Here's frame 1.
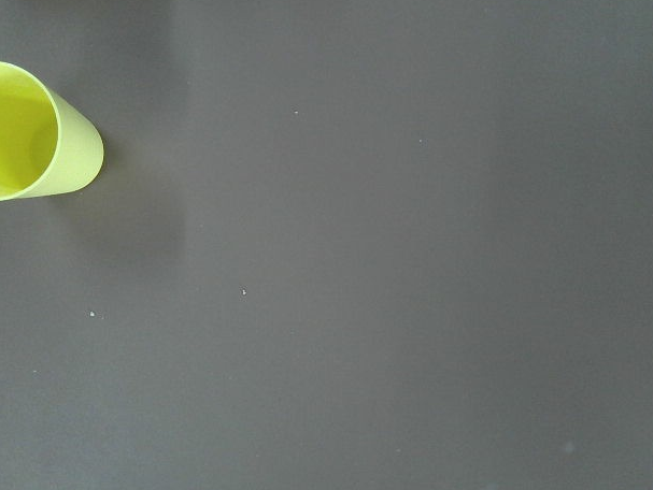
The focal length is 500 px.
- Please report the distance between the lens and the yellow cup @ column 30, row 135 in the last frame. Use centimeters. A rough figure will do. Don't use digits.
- Thirty-three centimetres.
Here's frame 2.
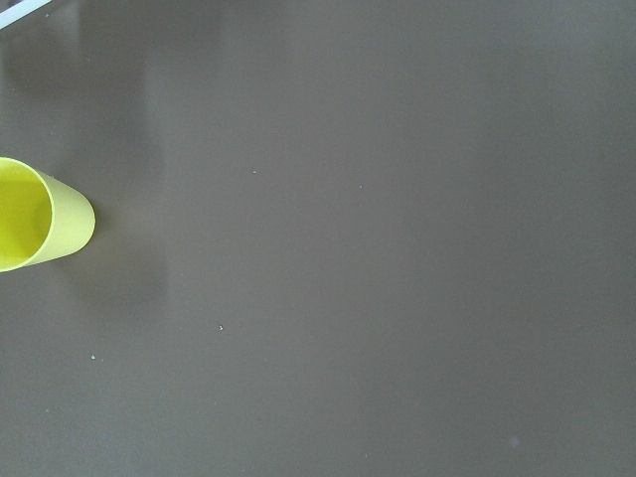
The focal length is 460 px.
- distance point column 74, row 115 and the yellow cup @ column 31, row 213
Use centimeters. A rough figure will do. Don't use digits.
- Nine centimetres.
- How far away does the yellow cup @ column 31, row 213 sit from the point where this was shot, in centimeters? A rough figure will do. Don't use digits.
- Thirty-seven centimetres.
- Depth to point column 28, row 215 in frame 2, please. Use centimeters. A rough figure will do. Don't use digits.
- Thirty-seven centimetres.
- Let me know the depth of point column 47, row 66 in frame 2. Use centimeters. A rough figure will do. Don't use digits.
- Thirty-eight centimetres.
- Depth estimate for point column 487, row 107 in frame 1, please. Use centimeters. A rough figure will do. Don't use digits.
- Thirty-five centimetres.
